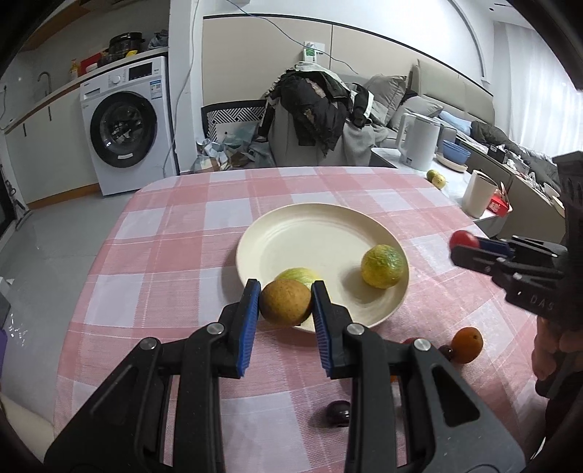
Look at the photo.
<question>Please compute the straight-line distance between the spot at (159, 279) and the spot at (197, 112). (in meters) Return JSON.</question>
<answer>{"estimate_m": 1.42}</answer>
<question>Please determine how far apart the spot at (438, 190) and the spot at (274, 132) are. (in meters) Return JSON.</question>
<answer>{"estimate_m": 1.14}</answer>
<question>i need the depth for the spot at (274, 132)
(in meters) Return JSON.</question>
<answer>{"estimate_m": 1.36}</answer>
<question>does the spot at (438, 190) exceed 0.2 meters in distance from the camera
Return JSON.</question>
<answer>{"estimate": true}</answer>
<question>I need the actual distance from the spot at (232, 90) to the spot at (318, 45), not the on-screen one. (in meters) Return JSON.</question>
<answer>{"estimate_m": 0.79}</answer>
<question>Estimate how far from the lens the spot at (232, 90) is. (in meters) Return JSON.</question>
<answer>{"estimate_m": 1.49}</answer>
